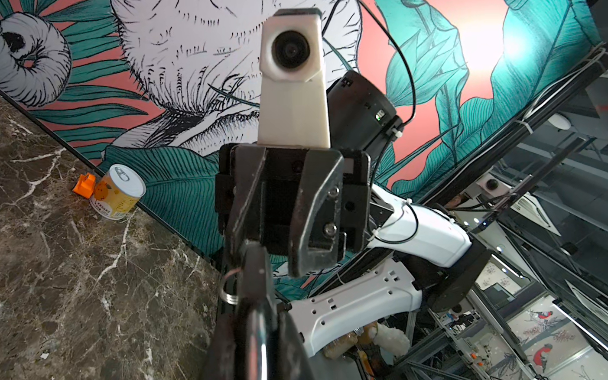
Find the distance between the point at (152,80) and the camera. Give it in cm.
55.6 cm or so.
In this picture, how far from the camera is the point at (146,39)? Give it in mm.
The depth is 524 mm.
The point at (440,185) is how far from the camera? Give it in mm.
I'd say 796 mm.
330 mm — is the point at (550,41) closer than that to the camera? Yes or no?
no
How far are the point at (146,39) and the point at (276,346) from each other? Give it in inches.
I get 24.9 in.
